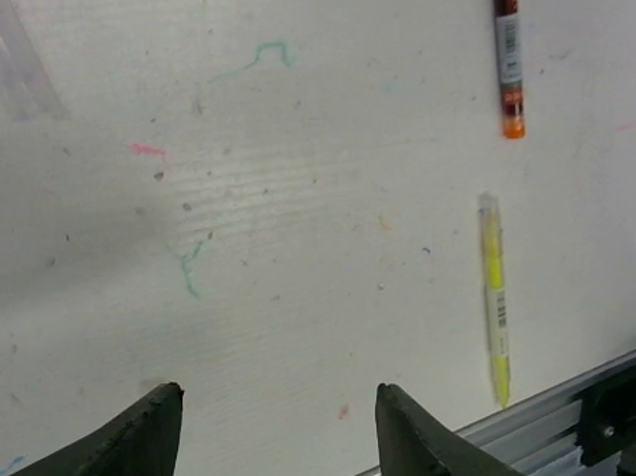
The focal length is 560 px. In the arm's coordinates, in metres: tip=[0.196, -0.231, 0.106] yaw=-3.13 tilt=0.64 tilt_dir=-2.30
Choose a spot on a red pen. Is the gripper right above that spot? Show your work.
Red pen: pixel (505, 30)
Going straight down, the gripper lands at: (185, 280)
Error right in the picture ≈ 0.155 m
Error up in the picture ≈ 0.101 m
Picture right, in the arm's axes = (cos(yaw), sin(yaw)) = (cos(-3.13), sin(-3.13)) = (-1.000, -0.012)
Picture up, in the arm's axes = (-sin(yaw), cos(yaw)) = (0.012, -1.000)
Move = error right × picture right + error up × picture up = 0.155 × (-1.000, -0.012) + 0.101 × (0.012, -1.000) = (-0.154, -0.103) m
Target = tip + move = (0.196, -0.231) + (-0.154, -0.103) = (0.042, -0.334) m
Length of the move = √((-0.154)² + (-0.103)²) = 0.185 m
Lined up (within 0.02 m)? 0.185 ≥ 0.02, so no
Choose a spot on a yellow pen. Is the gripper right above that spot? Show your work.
Yellow pen: pixel (489, 220)
Going straight down, the gripper lands at: (185, 280)
Error right in the picture ≈ 0.166 m
Error up in the picture ≈ 0.009 m
Picture right, in the arm's axes = (cos(yaw), sin(yaw)) = (cos(-3.13), sin(-3.13)) = (-1.000, -0.012)
Picture up, in the arm's axes = (-sin(yaw), cos(yaw)) = (0.012, -1.000)
Move = error right × picture right + error up × picture up = 0.166 × (-1.000, -0.012) + 0.009 × (0.012, -1.000) = (-0.166, -0.011) m
Target = tip + move = (0.196, -0.231) + (-0.166, -0.011) = (0.030, -0.242) m
Length of the move = √((-0.166)² + (-0.011)²) = 0.166 m
Lined up (within 0.02 m)? 0.166 ≥ 0.02, so no
